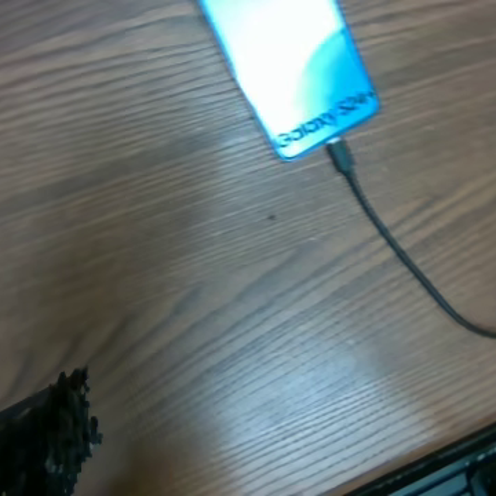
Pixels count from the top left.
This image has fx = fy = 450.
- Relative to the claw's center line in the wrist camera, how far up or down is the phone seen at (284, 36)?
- Up: 6.8 centimetres.
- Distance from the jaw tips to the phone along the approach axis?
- About 23.0 centimetres.
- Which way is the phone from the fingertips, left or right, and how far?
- Left: 1.1 centimetres.
